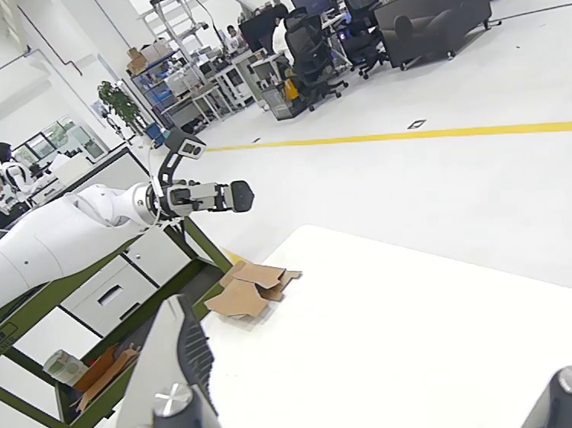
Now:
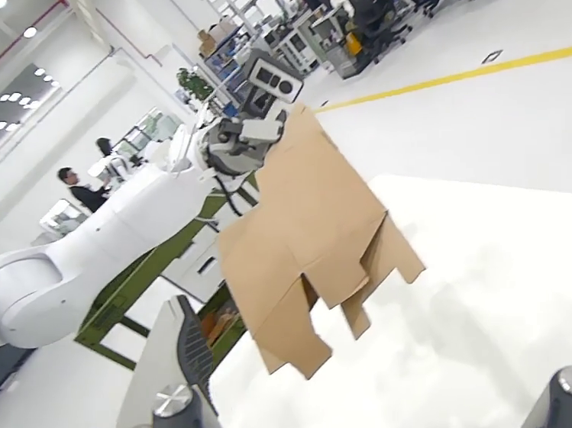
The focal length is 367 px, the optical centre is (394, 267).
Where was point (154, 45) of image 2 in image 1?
[77, 53]
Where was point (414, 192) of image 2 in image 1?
[336, 246]
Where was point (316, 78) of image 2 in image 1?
[250, 115]
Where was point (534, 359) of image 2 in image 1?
[426, 401]
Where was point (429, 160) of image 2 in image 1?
[354, 209]
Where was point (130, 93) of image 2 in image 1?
[39, 98]
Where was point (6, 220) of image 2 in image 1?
out of view
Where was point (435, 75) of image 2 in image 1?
[366, 131]
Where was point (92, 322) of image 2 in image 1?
out of view
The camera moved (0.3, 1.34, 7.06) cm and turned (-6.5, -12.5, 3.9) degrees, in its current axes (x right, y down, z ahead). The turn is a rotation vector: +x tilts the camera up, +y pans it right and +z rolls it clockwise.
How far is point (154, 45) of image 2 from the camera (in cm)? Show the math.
In image 1: (77, 53)
Lens distortion: too large to triangulate
Depth by eye ≈ 449.3 cm
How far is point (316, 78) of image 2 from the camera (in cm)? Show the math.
In image 1: (250, 115)
Lens distortion: small
With the camera's turn undone = (250, 115) rotated by (6.5, 12.5, -3.9) degrees = (320, 83)
Shift in y = 83 - 78 = 5 px, too small to triangulate
Depth by eye ≈ 453.9 cm
